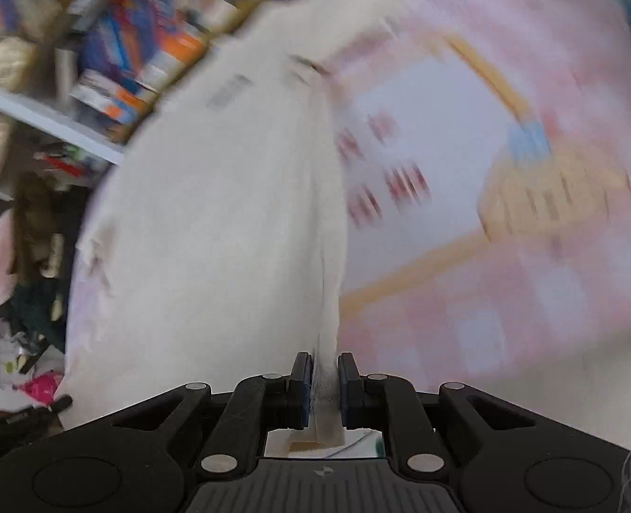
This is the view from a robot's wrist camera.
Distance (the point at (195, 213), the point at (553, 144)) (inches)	13.8
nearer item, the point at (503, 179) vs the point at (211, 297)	point at (503, 179)
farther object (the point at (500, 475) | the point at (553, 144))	point at (553, 144)
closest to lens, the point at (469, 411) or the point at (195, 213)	point at (469, 411)
